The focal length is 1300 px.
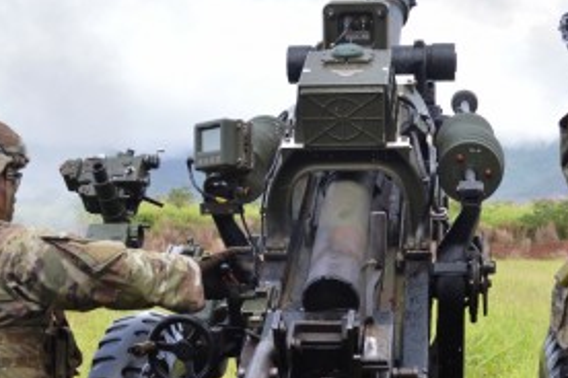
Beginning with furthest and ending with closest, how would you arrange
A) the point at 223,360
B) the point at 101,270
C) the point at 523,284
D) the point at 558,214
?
the point at 558,214, the point at 523,284, the point at 223,360, the point at 101,270

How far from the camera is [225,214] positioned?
498 cm

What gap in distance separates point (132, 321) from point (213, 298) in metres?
0.96

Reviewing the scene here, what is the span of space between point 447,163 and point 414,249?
1.49 feet

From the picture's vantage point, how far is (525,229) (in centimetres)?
2749

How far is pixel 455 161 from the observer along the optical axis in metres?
5.06

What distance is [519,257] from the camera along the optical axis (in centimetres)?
2690

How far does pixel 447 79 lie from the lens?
5773mm

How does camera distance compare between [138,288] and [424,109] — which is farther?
[424,109]

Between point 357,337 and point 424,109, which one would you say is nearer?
point 357,337

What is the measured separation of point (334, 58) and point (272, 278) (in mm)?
829

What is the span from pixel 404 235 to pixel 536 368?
16.5ft

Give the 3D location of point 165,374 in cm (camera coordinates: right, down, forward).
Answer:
(-49, 77, 537)

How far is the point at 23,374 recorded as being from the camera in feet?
13.4

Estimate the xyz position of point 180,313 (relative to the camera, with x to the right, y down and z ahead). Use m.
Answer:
(-0.37, 0.44, 4.58)

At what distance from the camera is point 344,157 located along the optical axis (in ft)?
15.4

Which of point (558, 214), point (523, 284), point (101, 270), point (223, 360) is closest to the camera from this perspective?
point (101, 270)

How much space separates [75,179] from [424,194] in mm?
1809

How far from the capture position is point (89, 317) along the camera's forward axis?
14721 mm

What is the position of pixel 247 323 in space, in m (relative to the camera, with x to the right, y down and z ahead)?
(-0.12, 0.44, 4.26)

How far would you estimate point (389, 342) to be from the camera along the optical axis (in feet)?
13.7

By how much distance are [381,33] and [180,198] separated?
812 inches
